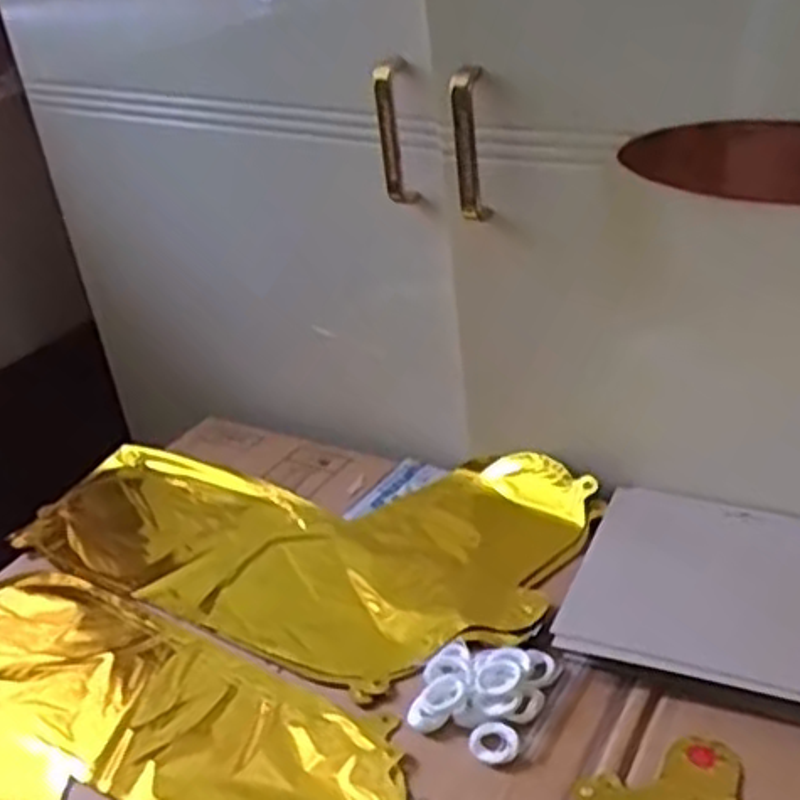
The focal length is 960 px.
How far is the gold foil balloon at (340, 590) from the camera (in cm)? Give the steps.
Edge pixels: (10, 541), (580, 552)
Physical span ≈ 43.4 cm
Span in pixels = √((580 − 10)² + (552 − 541)²) = 570 px
Depth = focal length × physical span ÷ span in pixels = 960 × 43.4 ÷ 570 = 73.1 cm
